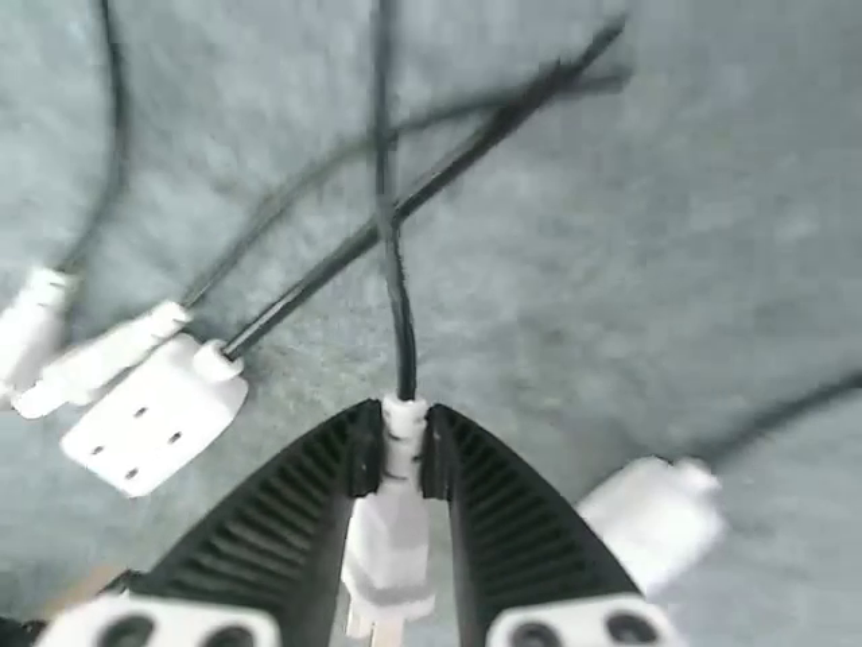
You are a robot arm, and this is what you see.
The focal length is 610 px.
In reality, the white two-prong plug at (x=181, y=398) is 3 centimetres wide.
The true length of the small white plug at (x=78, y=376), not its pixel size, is 5 centimetres.
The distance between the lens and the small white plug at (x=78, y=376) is 16 centimetres.
